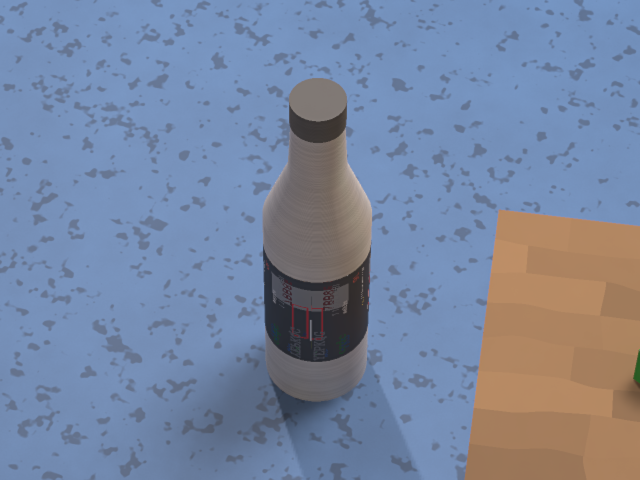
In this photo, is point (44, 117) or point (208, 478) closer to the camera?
point (208, 478)

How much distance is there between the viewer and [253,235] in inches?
55.32

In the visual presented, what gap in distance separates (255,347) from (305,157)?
0.670ft

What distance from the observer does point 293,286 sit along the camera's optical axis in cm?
124.6

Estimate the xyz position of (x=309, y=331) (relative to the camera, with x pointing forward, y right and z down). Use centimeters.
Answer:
(127.4, -0.6, 5.1)

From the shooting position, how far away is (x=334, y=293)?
49.17 inches

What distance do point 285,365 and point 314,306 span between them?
0.221 feet

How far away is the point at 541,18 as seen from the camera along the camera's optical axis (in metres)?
1.522

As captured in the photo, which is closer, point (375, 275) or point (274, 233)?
point (274, 233)

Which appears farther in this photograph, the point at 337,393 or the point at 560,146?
the point at 560,146

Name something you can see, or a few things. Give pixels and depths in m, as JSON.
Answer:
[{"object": "bottle", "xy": [316, 253], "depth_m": 1.219}]

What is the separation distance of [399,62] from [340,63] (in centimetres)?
3.9

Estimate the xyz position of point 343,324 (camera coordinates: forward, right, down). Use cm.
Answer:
(127.6, 1.3, 4.7)

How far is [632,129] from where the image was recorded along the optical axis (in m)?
1.461

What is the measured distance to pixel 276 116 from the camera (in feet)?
4.810

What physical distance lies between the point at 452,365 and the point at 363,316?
0.272 feet

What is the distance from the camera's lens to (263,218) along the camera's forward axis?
123.5cm

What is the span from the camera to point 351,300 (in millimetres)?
1263
